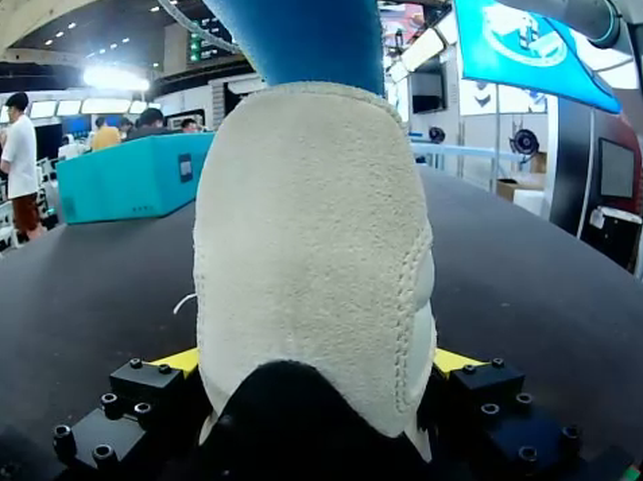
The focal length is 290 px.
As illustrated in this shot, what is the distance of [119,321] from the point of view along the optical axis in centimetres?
16.8

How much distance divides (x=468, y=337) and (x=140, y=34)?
7.660 meters

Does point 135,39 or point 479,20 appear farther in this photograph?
point 135,39

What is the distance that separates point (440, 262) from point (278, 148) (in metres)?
0.228

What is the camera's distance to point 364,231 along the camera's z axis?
0.062 metres

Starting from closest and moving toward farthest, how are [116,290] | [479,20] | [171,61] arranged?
1. [116,290]
2. [479,20]
3. [171,61]

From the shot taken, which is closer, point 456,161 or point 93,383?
point 93,383

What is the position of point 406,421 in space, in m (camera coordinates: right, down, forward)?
(0.022, 0.047, 0.061)

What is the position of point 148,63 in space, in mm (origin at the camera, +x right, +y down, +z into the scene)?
(-3986, -4101, 4766)

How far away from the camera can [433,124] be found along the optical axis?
194.52 inches

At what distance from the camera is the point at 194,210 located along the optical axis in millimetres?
459

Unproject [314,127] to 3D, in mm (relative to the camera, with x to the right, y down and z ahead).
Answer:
(-2, -27, 64)

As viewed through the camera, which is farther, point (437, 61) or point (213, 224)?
point (437, 61)

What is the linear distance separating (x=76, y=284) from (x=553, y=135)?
2.217 meters

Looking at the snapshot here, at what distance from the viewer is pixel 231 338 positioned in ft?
0.213

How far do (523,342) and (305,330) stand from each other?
15.8cm

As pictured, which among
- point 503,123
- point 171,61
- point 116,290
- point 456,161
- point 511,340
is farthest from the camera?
point 171,61

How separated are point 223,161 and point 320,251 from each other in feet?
0.115

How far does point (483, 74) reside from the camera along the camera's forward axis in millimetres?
1059

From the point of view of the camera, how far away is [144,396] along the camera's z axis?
0.202 ft

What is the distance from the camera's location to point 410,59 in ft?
15.744

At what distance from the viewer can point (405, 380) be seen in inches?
2.43

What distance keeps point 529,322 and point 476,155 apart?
2.331m
